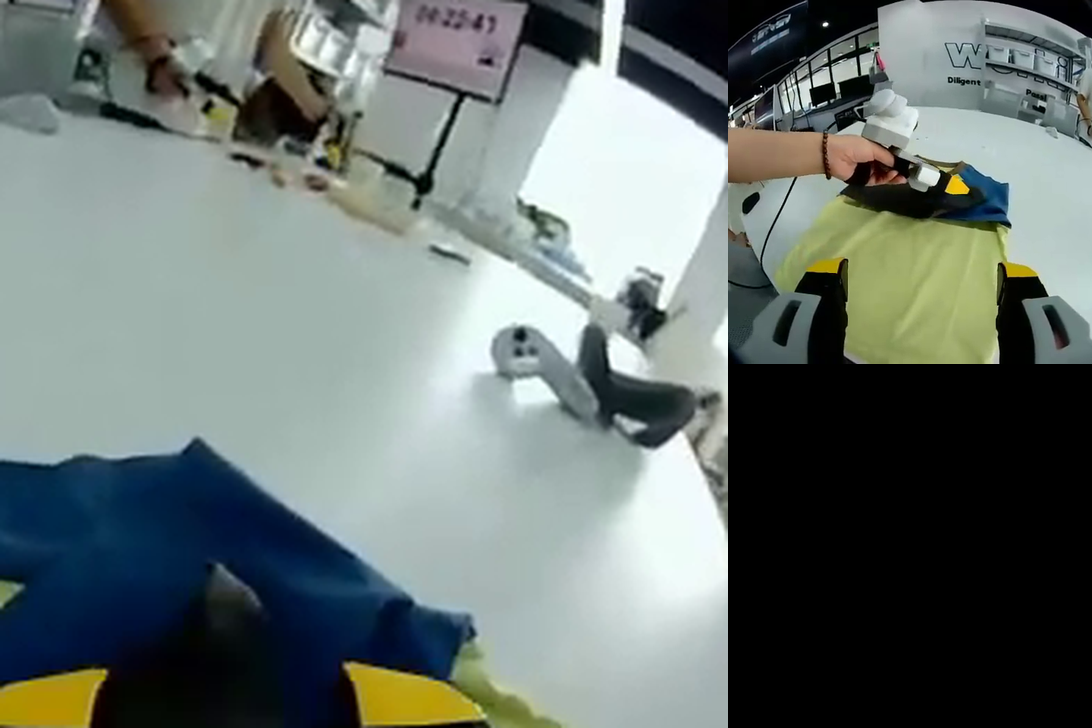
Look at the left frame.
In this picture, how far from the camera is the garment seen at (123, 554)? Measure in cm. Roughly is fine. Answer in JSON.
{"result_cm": 16}
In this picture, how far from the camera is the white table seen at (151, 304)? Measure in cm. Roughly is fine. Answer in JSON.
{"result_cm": 35}
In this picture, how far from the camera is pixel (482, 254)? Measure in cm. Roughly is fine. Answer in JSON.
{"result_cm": 151}
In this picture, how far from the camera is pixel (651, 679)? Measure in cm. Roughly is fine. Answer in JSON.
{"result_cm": 25}
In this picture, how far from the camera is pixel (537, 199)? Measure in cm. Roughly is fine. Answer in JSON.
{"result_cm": 526}
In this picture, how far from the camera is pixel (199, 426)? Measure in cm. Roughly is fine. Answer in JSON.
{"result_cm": 26}
